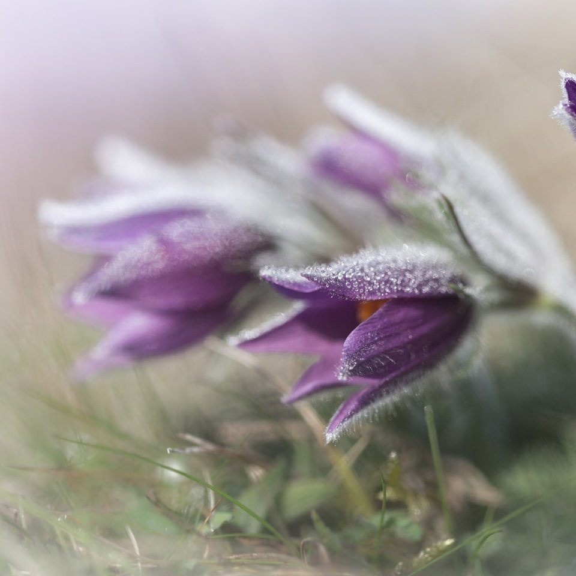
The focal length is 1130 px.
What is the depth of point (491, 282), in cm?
20.6
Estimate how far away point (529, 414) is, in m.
0.24
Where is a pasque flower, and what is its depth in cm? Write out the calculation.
Location: (151, 265)
Edges: (41, 212), (232, 302)
Size in pixels = sqrt((232 - 41)^2 + (302 - 212)^2) = 211 px
Actual size ≈ 4.1 cm
Distance = focal length * actual size / size in pixels = 1130 * 4.1 / 211 = 22.0 cm
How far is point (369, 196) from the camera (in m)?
0.23
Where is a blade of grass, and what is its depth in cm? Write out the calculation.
Location: (196, 480)
Edges: (60, 437), (295, 548)
Size in pixels = sqrt((295 - 60)^2 + (548 - 437)^2) = 260 px
Actual size ≈ 4.3 cm
Distance = focal length * actual size / size in pixels = 1130 * 4.3 / 260 = 18.7 cm
